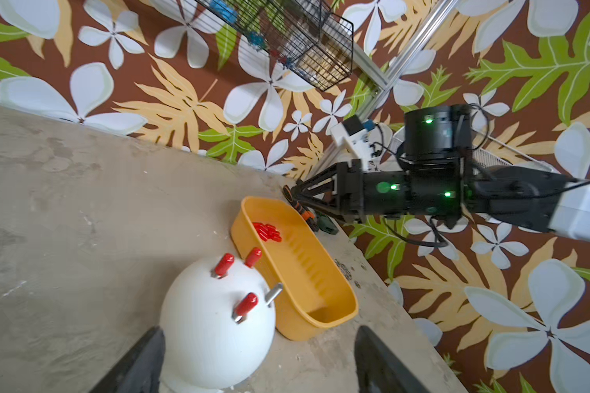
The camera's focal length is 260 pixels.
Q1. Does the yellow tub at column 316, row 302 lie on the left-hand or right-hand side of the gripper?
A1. right

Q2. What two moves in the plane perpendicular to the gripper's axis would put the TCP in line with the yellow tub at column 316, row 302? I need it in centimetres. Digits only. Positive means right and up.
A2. [9.8, -29.8]

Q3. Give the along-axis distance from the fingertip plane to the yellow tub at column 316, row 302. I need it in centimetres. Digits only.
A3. 28.2

